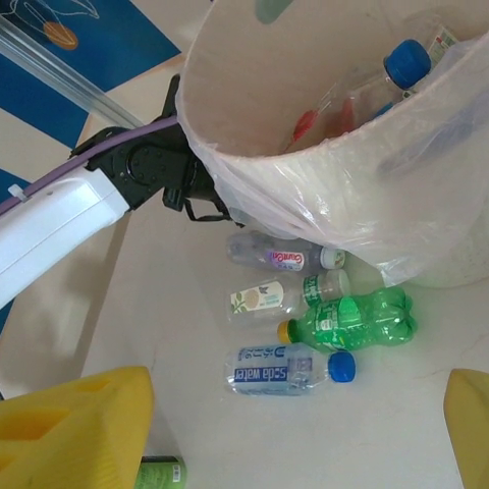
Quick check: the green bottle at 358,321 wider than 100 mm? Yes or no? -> No
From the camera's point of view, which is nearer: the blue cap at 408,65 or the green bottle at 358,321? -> The blue cap
